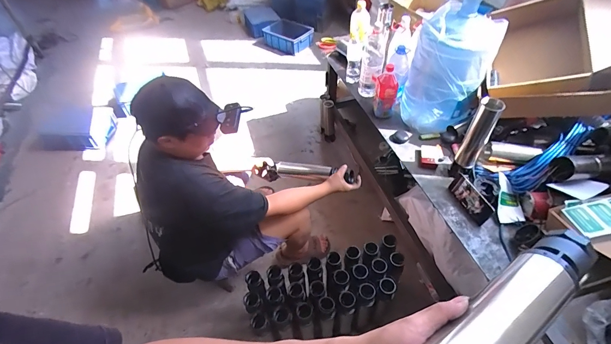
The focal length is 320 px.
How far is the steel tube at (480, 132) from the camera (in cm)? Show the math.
Edges: (496, 98), (461, 167)
Physical span ≈ 24.6 cm
Span in pixels = √((496 - 461)² + (167 - 98)²) = 77 px
Distance from the camera = focal length × physical span / span in pixels = 320 × 24.6 / 77 = 102.2 cm
